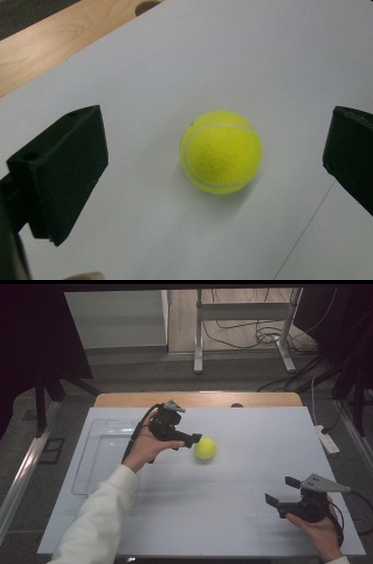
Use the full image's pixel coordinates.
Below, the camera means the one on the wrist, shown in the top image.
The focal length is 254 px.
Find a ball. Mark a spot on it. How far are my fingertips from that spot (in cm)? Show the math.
Where the fingertips would meet: at (210, 129), depth ≈ 10.8 cm
Ball: at (221, 152), depth ≈ 17.9 cm
Ahead = object depth - fingertip depth = 17.9 - 10.8 = 7.1 cm
Right of the fingertips ≈ 1.0 cm
Down from the fingertips ≈ 1.3 cm
Straight-line distance = √(ahead² + right² + down²) = √(7.1² + 1.0² + 1.3²) = 7.3 cm
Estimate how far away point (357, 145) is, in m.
0.079
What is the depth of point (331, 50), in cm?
33.2
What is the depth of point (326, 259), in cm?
21.0
